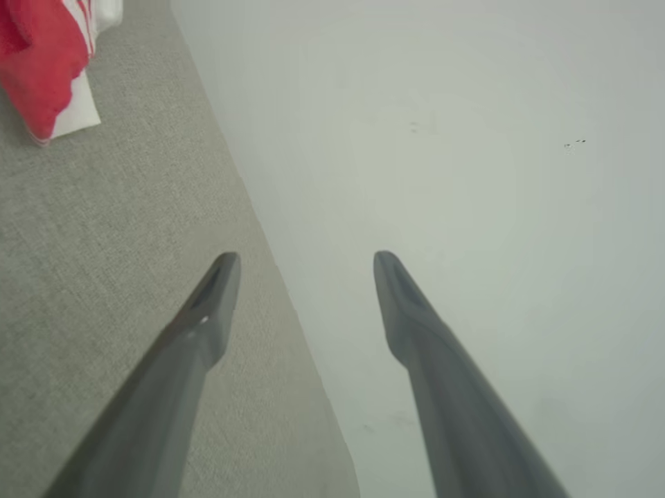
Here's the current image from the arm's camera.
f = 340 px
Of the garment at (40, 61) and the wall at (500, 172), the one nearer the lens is the garment.
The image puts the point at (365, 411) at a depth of 89.7 centimetres.
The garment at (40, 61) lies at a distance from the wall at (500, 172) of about 63.2 centimetres.
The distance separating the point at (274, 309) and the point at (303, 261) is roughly 29.3 centimetres.
